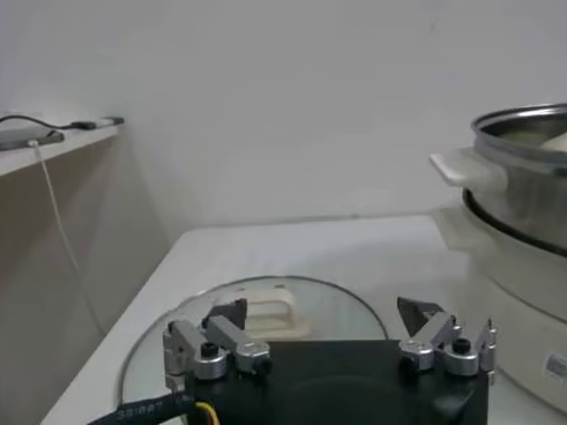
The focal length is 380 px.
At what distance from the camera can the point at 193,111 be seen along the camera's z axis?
0.690 m

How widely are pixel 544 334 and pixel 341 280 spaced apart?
11.00 inches

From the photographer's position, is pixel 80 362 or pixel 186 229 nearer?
pixel 186 229

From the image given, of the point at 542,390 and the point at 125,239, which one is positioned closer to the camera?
the point at 542,390

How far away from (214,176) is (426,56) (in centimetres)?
43.0

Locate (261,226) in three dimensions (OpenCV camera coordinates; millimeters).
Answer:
(-41, 28, 738)

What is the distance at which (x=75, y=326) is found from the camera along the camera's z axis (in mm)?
875

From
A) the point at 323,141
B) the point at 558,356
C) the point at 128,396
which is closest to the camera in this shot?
the point at 558,356

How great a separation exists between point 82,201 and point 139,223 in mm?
117

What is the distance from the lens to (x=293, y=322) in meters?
0.410

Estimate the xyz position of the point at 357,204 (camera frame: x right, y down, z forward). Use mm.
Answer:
(143, -14, 724)

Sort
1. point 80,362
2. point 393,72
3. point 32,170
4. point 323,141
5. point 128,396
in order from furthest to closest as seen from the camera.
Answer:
point 80,362 → point 32,170 → point 323,141 → point 393,72 → point 128,396

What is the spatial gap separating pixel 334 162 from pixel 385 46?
0.693 ft

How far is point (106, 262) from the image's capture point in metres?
0.815

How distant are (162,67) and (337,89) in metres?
0.306

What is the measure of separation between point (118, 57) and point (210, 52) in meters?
0.163

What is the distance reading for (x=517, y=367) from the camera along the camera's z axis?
316mm

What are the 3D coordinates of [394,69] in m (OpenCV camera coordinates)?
(0.187, -0.240, 0.630)

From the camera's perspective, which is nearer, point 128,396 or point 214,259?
point 128,396

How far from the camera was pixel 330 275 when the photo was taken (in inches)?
21.71

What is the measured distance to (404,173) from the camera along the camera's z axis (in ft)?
2.278

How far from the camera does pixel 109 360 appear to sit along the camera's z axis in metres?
0.433

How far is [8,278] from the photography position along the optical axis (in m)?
0.842
